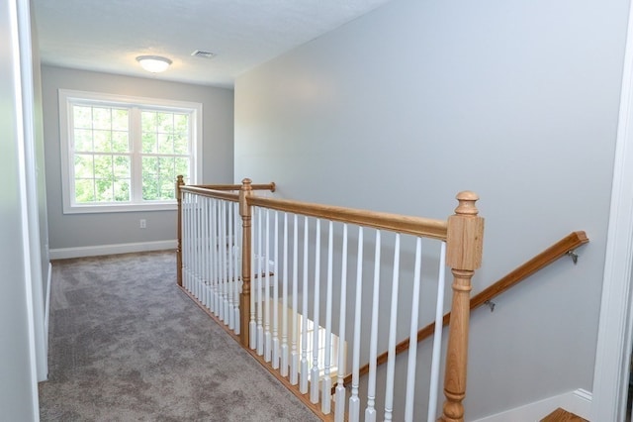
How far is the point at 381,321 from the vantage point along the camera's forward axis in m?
2.90

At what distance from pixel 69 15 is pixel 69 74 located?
197 centimetres

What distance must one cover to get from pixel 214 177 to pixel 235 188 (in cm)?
175

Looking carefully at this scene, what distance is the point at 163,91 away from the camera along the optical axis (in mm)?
5441

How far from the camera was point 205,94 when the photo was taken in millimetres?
5770

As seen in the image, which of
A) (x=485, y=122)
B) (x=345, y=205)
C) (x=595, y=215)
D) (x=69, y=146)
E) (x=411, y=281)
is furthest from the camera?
(x=69, y=146)

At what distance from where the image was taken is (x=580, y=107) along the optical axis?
1811 millimetres

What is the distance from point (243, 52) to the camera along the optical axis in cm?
409

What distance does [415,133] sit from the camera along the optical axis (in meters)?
2.64

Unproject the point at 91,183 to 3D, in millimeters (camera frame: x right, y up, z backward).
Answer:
(-3007, 363, -5172)

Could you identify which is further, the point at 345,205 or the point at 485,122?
the point at 345,205

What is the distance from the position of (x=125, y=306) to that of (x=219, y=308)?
92cm

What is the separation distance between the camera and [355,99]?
10.4 ft

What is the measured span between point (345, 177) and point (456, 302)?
2.14 metres

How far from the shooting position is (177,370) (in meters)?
2.21

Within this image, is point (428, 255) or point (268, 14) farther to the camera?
point (268, 14)

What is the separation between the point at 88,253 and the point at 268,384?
4117 millimetres

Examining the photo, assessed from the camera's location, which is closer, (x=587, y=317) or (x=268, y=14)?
(x=587, y=317)

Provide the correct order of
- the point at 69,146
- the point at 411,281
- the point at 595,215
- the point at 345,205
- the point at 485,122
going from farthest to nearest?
the point at 69,146, the point at 345,205, the point at 411,281, the point at 485,122, the point at 595,215

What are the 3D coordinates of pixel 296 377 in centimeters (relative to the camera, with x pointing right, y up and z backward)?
(-11, -89, -207)

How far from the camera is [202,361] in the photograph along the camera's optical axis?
7.64 ft

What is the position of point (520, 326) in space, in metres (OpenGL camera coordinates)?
(1.09, -0.62, -2.07)

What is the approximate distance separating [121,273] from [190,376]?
257cm
